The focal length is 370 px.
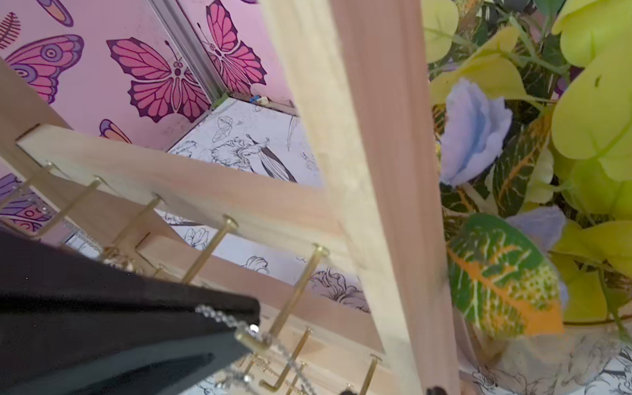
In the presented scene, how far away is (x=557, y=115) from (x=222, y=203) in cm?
13.0

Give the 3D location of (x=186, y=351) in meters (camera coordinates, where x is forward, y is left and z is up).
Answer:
(0.106, 0.032, -0.038)

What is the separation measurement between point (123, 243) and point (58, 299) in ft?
0.58

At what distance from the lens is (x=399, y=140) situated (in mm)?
73

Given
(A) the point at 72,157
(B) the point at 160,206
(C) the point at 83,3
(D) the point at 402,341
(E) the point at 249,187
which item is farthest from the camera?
(C) the point at 83,3

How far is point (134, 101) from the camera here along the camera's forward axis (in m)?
0.72

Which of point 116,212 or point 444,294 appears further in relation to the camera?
point 116,212

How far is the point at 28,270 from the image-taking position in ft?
0.32

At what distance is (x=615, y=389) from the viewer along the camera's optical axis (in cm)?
25.6

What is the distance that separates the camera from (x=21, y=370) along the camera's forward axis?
84mm

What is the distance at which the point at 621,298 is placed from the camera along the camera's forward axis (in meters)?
0.16

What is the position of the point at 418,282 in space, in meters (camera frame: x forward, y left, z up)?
(0.103, -0.030, -0.023)

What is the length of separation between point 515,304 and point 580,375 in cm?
21.1

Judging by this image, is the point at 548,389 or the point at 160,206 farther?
the point at 548,389

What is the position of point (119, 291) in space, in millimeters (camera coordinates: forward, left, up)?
(104, 47, -22)

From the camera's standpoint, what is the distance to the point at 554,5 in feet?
0.71

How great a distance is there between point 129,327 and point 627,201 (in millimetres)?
223

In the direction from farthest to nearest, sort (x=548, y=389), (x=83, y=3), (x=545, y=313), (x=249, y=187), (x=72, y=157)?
(x=83, y=3) → (x=548, y=389) → (x=72, y=157) → (x=249, y=187) → (x=545, y=313)

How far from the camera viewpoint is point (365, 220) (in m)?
0.08

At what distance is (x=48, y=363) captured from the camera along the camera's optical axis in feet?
0.28

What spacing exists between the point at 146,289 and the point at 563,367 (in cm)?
25.2

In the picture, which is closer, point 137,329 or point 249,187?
point 137,329
